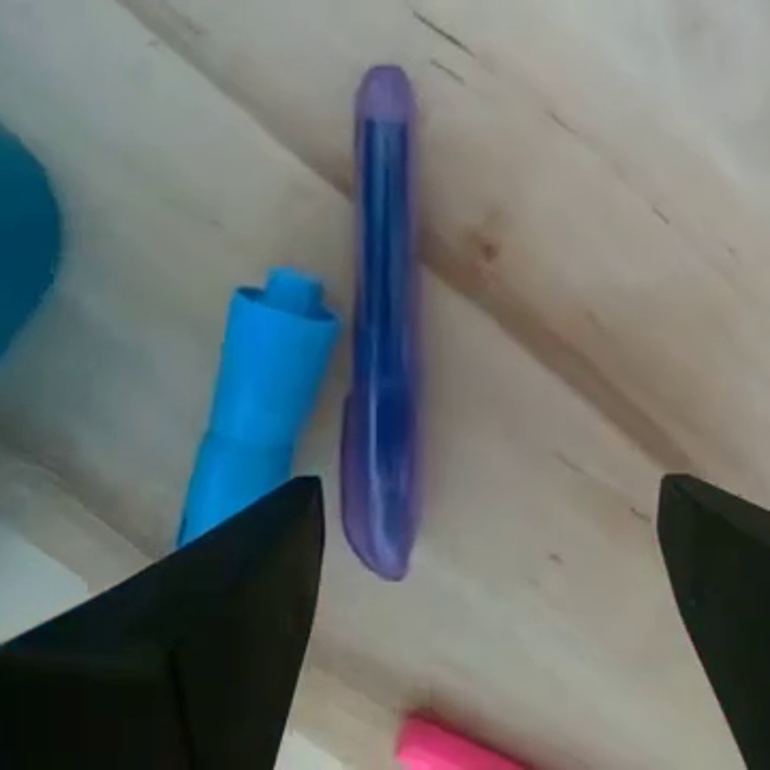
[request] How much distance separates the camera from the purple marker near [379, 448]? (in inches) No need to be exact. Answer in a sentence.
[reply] The purple marker near [379, 448] appears at a camera distance of 5in.
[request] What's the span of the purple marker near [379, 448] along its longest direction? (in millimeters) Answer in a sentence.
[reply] Measured along its longest side, the purple marker near [379, 448] is about 90mm.
